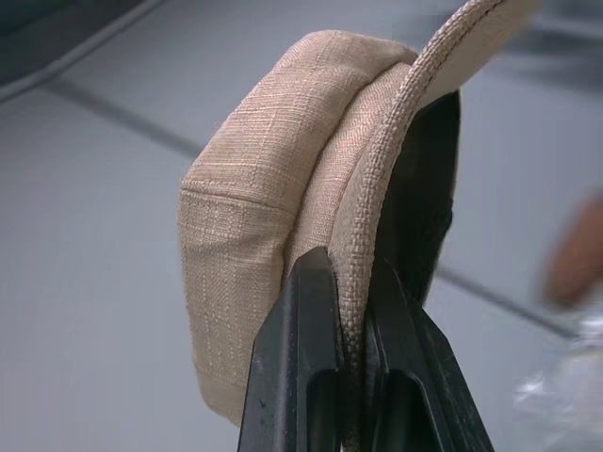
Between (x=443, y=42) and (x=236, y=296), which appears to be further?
(x=236, y=296)

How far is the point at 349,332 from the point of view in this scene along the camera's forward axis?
0.223 ft

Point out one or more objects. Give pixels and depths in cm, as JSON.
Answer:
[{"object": "cap", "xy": [255, 208], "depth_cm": 10.8}]

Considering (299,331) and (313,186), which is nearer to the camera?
(299,331)

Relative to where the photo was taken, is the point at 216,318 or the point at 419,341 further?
the point at 216,318

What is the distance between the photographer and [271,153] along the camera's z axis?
113 mm

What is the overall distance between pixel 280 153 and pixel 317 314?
61 millimetres

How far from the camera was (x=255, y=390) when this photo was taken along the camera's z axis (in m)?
0.060

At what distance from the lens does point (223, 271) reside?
11.3cm

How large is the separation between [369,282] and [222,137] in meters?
0.074

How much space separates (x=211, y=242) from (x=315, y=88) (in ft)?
0.203

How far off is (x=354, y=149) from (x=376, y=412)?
0.250ft

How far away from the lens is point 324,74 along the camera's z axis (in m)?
0.129

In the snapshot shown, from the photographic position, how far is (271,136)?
0.379ft

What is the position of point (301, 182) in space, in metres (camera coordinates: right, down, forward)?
(0.000, -0.014, 0.115)

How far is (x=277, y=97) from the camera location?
0.406 feet

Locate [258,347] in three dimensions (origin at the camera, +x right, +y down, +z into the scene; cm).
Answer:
(-0.8, 2.1, 6.5)

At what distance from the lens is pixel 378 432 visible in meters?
0.062
